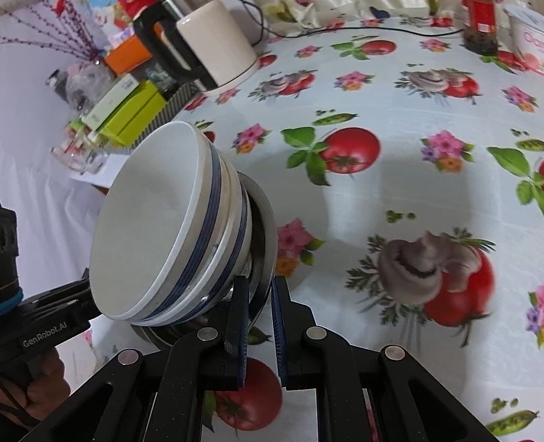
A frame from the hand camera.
Q: What's the difference between how far the white kettle located at [210, 46] is and how far the steel bowl located at [268, 225] is from the camera, in cm? A rough figure will do.
A: Roughly 24 cm
Q: What's the difference between how far pixel [425, 73] is and how far the tomato-and-flower cloth located at [401, 167] is from the camera, in cm? A rough figure will do.
A: Roughly 4 cm
Q: What's the difference between how far pixel [457, 177] is and how far pixel [390, 343] is from the camera, in cm? A rough figure will do.
A: Roughly 3 cm
Q: What's the difference between how far pixel [368, 69] is and how far pixel [231, 207] is from the camera, in cm? A rough figure will do.
A: Roughly 20 cm
